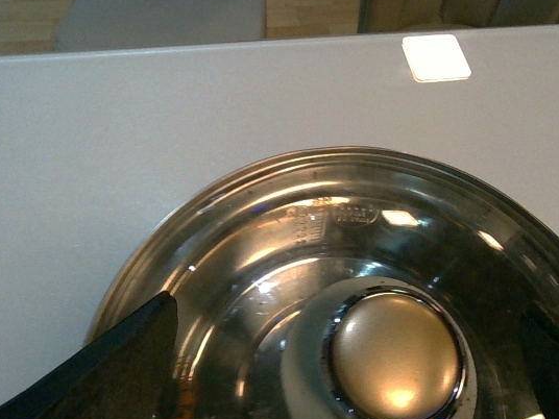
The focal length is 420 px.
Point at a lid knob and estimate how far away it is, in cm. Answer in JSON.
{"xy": [395, 358], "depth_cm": 12.6}
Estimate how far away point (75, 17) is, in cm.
101.4
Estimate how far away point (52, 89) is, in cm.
45.2
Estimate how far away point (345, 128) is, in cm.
44.4
